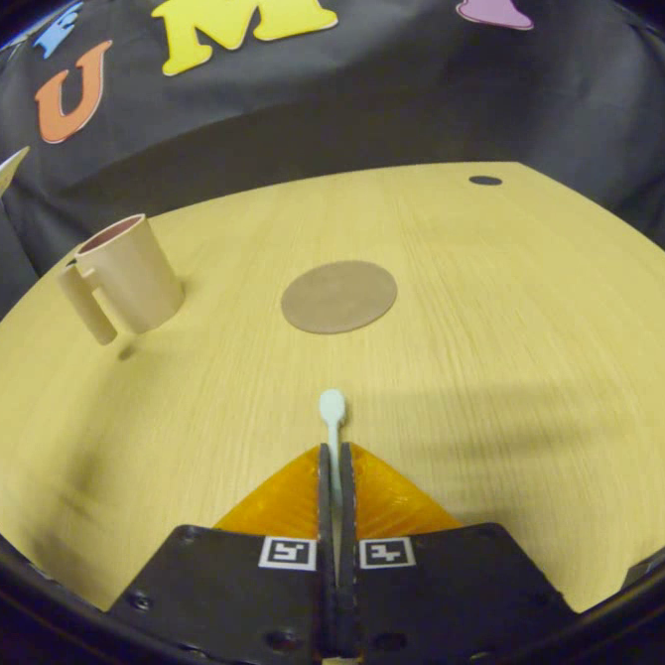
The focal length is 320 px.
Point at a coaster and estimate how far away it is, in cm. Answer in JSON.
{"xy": [339, 296], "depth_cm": 23.3}
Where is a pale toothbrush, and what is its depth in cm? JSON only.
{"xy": [332, 413], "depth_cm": 14.4}
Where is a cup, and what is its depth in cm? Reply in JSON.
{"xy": [128, 275], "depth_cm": 20.0}
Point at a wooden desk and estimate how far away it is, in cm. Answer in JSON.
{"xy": [495, 346], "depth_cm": 17.0}
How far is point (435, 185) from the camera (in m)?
0.424
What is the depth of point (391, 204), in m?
0.375
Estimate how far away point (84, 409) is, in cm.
17.7
